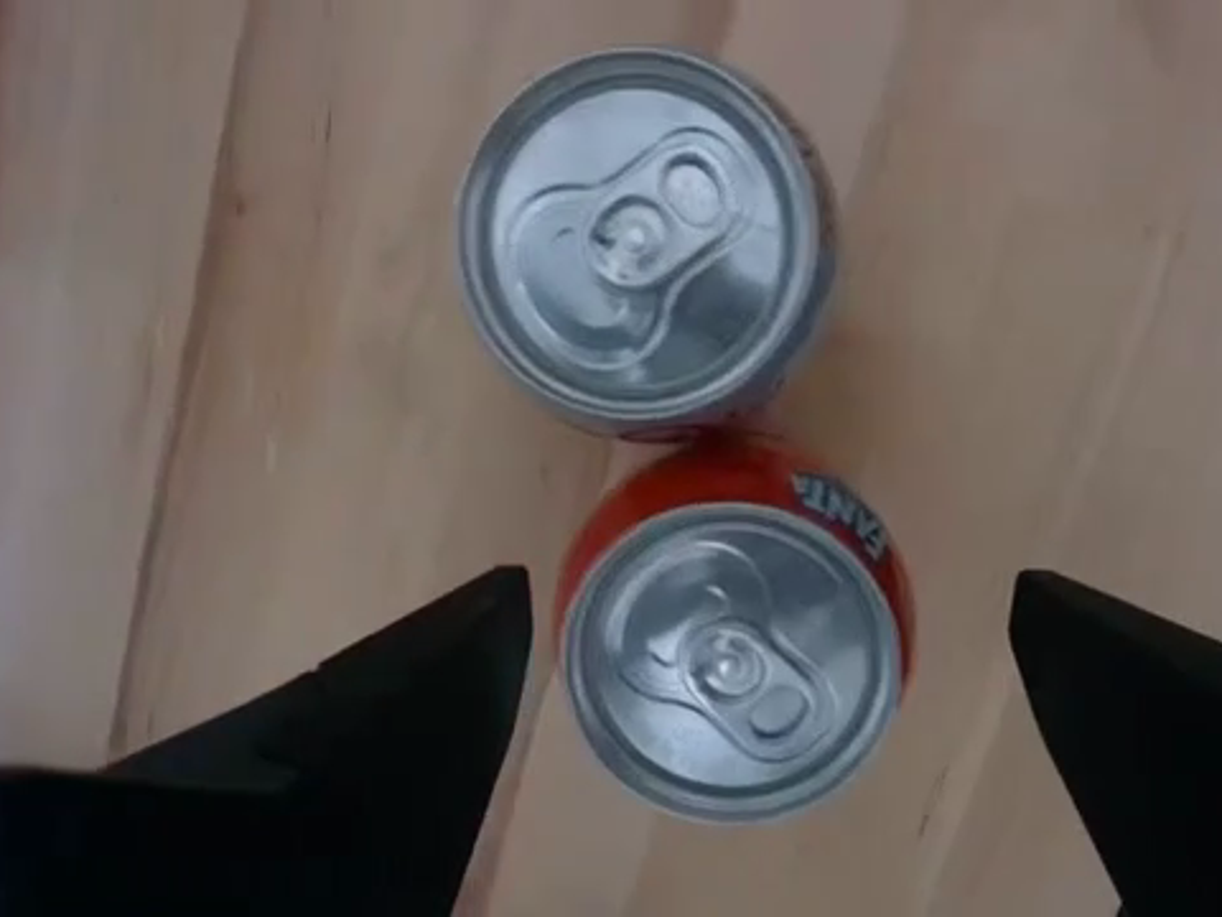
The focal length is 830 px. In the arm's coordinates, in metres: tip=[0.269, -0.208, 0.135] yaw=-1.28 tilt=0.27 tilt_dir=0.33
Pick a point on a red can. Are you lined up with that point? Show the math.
Red can: at (737, 635)
Where the gripper would land: (769, 577)
Gap right in the picture ≈ -0.005 m
Gap up in the picture ≈ -0.009 m
Picture right, in the arm's axes = (cos(yaw), sin(yaw)) = (cos(-1.28), sin(-1.28)) = (0.287, -0.958)
Picture up, in the arm's axes = (-sin(yaw), cos(yaw)) = (0.958, 0.287)
Move = gap right * picture right + gap up * picture up = -0.005 * (0.287, -0.958) + (-0.009) * (0.958, 0.287) = (-0.010, 0.002) m
Goal = tip + move = (0.269, -0.208) + (-0.010, 0.002) = (0.259, -0.206) m
Length of the move = sqrt((-0.010)^2 + 0.002^2) = 0.010 m
Lined up (within 0.02 m)? 0.010 < 0.02, so yes
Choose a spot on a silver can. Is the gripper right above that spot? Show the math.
Silver can: at (645, 243)
Where the gripper would land: (769, 577)
Gap right in the picture ≈ -0.018 m
Gap up in the picture ≈ 0.051 m
Picture right, in the arm's axes = (cos(yaw), sin(yaw)) = (cos(-1.28), sin(-1.28)) = (0.287, -0.958)
Picture up, in the arm's axes = (-sin(yaw), cos(yaw)) = (0.958, 0.287)
Move = gap right * picture right + gap up * picture up = -0.018 * (0.287, -0.958) + 0.051 * (0.958, 0.287) = (0.044, 0.032) m
Goal = tip + move = (0.269, -0.208) + (0.044, 0.032) = (0.313, -0.176) m
Length of the move = sqrt(0.044^2 + 0.032^2) = 0.054 m
Lined up (within 0.02 m)? 0.054 >= 0.02, so no
